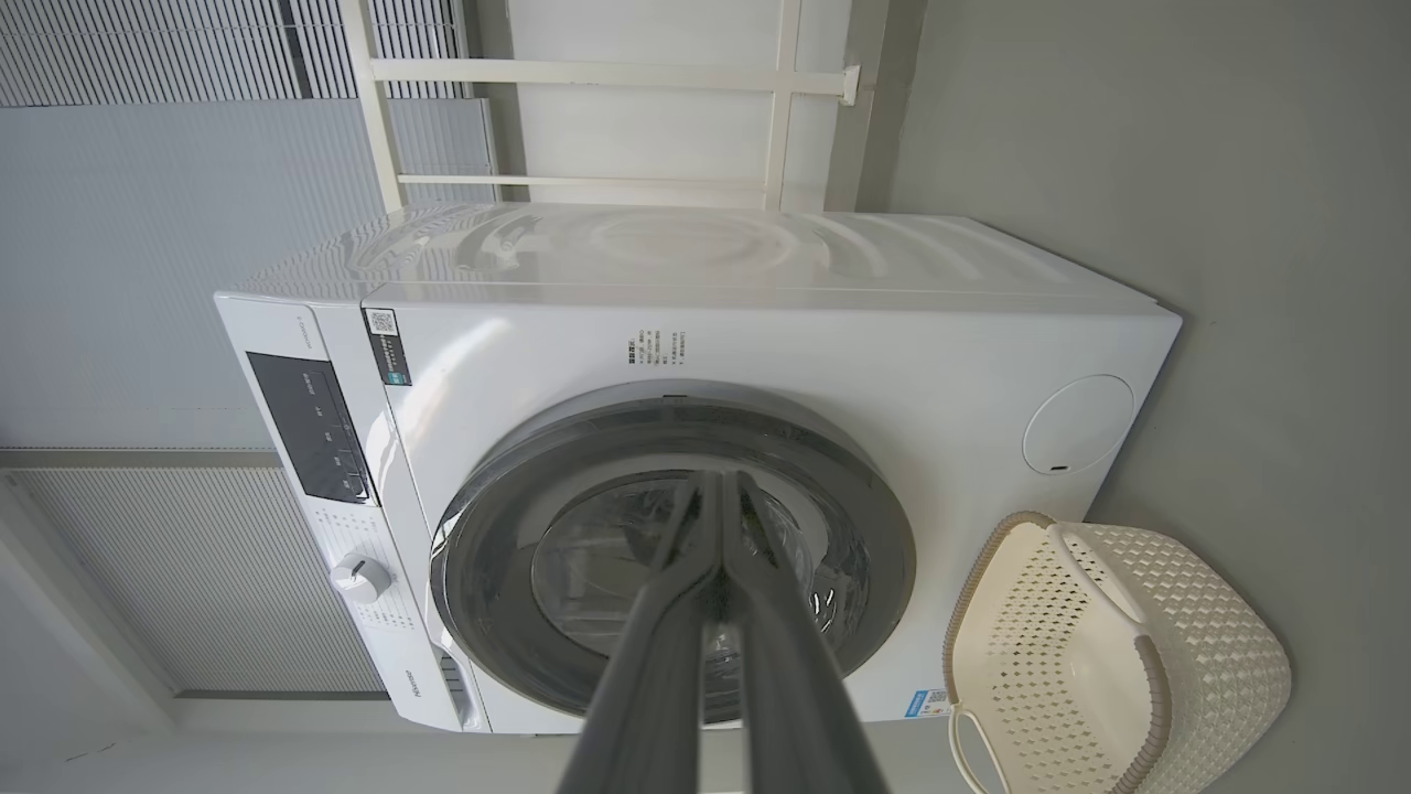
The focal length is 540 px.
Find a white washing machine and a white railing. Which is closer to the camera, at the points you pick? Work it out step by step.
White washing machine: pixel (516, 360), depth ≈ 41.8 cm
White railing: pixel (781, 81), depth ≈ 100.4 cm
Depths: 41.8 < 100.4
Closer: white washing machine
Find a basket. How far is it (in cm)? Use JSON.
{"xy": [1119, 676], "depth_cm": 54.1}
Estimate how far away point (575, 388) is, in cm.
43.3
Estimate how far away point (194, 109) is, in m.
1.040
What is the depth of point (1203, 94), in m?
0.434
